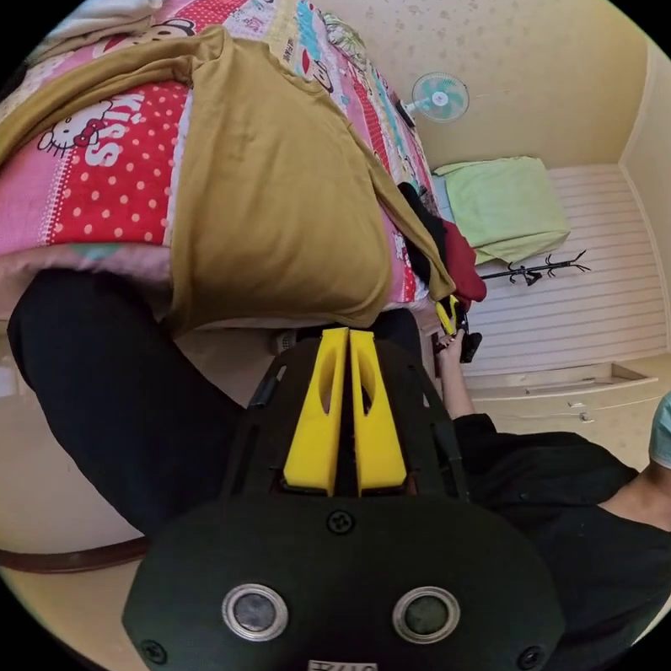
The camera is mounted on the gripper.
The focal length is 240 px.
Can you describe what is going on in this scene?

A long-sleeved top is laid out on a bed with a colourful cartoon-patterned cover, in a room with light walls. A person in dark clothes is beside the bed, with a hand at another yellow-tipped gripper near one sleeve. The camera's own gripper, with its two yellow fingers, is in the foreground, and a fan is in the background.

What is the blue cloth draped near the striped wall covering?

The draped cloth is light green, not blue.

The spot at (293, 150) nearer to the lens than the spot at (539, 419)? True or false?

true

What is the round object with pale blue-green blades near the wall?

An electric fan.

Which of the spot at (400, 212) and the yellow thermal shirt at pixel (281, 195) is at the front, depth-wise? Tell me briefly.

The yellow thermal shirt at pixel (281, 195), it seems.

